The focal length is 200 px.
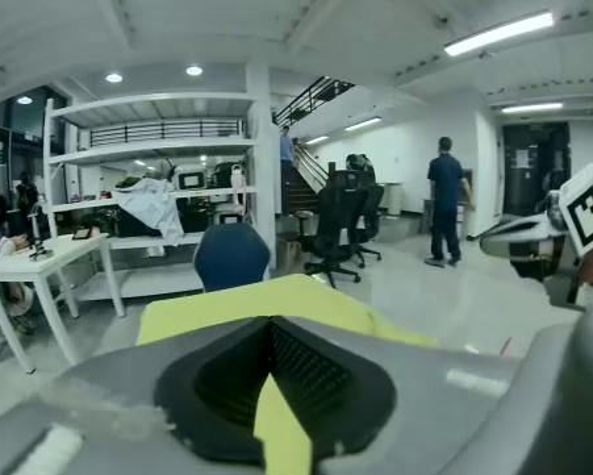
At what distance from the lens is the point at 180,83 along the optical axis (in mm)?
4670

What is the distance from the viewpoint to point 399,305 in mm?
1690

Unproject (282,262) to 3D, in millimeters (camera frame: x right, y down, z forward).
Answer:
(-174, 311, 2455)

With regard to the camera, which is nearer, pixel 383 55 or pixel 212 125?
pixel 383 55

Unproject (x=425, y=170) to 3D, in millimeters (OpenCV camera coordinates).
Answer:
(2700, -1311, 3721)

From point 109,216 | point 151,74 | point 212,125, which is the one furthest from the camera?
point 212,125

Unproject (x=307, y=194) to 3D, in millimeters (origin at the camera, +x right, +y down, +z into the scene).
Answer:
(305, -1181, 5396)

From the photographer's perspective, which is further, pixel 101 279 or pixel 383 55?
pixel 383 55

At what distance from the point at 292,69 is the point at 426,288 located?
9.748 feet

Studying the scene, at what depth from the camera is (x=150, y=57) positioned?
50.16 inches

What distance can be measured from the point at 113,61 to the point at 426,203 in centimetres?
535.4

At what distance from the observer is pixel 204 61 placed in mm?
1623

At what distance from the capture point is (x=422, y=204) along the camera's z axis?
3.959 metres

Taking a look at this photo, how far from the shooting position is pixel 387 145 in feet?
14.398

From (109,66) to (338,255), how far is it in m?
3.226

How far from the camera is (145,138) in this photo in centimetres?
527.9

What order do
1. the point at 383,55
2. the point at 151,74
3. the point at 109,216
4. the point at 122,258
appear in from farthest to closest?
1. the point at 151,74
2. the point at 383,55
3. the point at 122,258
4. the point at 109,216

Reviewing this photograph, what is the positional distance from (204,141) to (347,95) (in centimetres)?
374.3

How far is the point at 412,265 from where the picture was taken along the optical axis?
8.082 ft

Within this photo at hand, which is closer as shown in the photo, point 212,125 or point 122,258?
point 122,258

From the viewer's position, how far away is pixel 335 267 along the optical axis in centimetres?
211.3

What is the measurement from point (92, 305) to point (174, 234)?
119.8 cm

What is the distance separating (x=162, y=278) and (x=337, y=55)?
3494 mm
